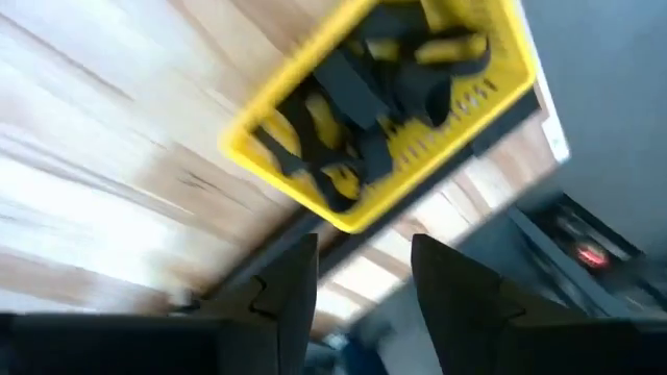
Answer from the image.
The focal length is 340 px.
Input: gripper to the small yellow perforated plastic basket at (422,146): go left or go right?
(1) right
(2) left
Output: 1
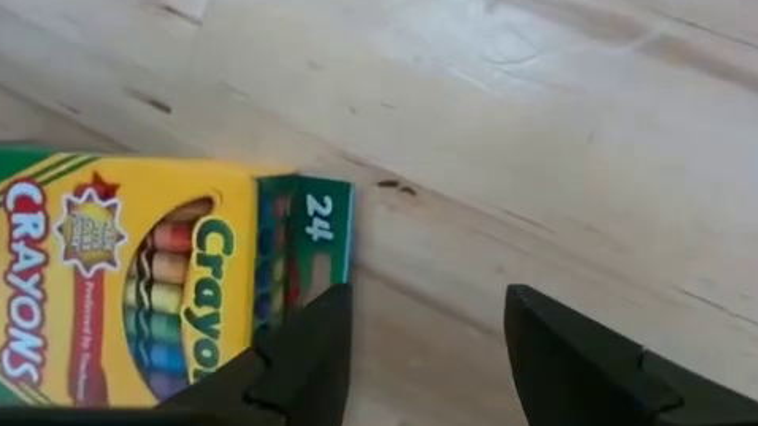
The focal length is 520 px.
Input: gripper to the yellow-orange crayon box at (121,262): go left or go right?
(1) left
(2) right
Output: 1
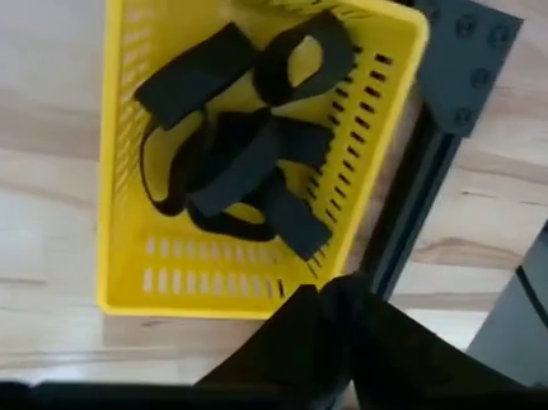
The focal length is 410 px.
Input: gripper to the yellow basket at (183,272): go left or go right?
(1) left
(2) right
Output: 1
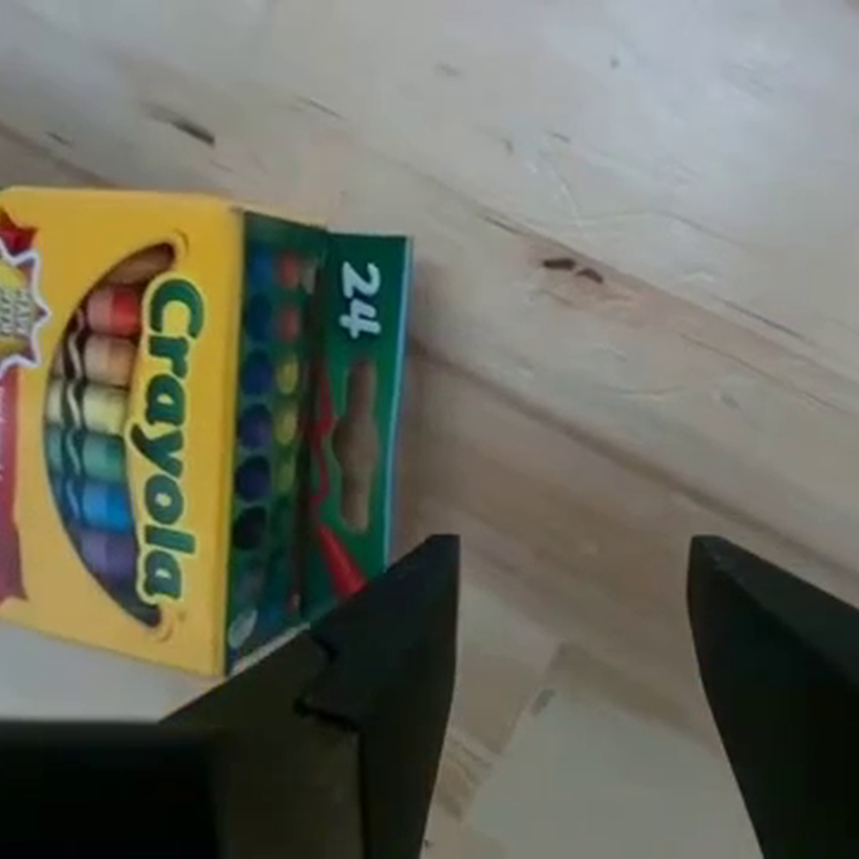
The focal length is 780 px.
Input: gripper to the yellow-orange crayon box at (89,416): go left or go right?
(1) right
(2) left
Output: 2
